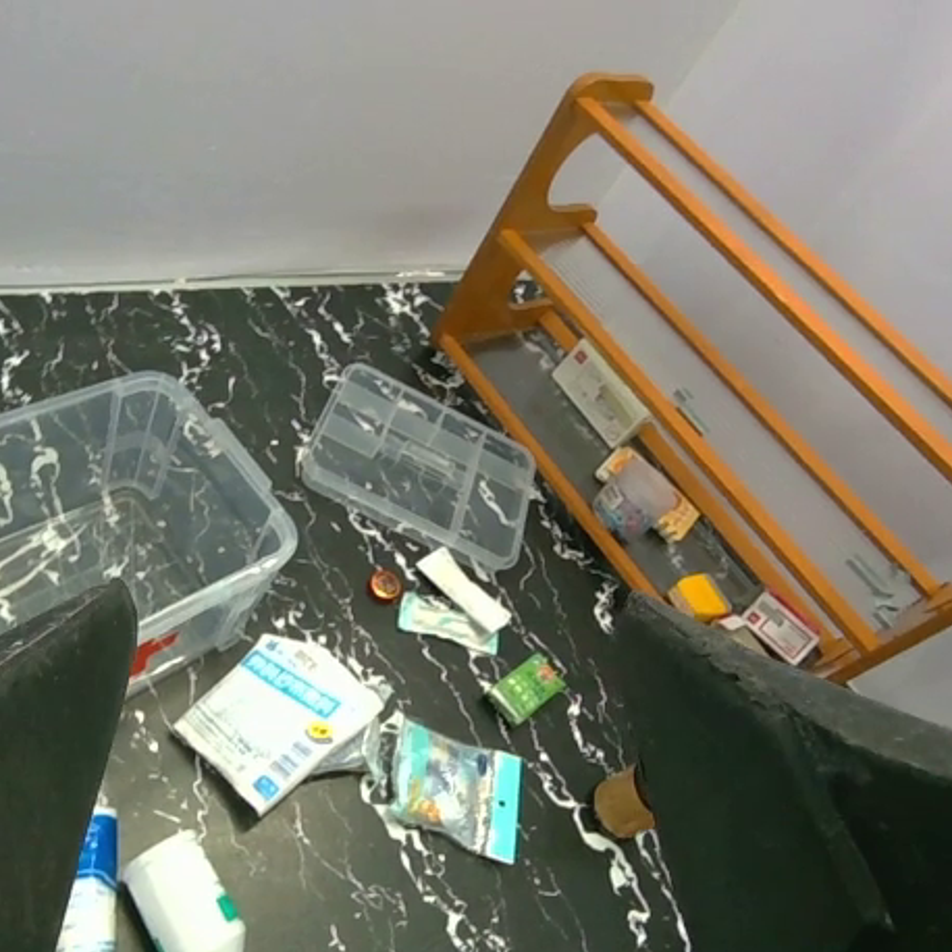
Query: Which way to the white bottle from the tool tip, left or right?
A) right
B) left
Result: B)
